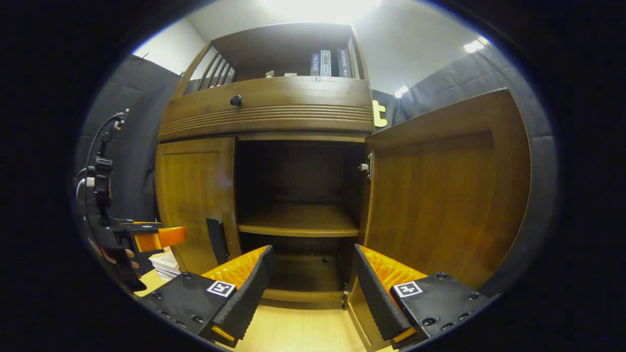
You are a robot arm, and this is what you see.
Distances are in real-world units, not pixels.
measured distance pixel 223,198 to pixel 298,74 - 66.0 centimeters
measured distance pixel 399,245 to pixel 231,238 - 32.2 centimeters
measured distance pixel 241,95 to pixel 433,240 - 40.7 centimeters
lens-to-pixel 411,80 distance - 101.9 centimeters
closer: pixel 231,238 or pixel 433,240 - Pixel 433,240
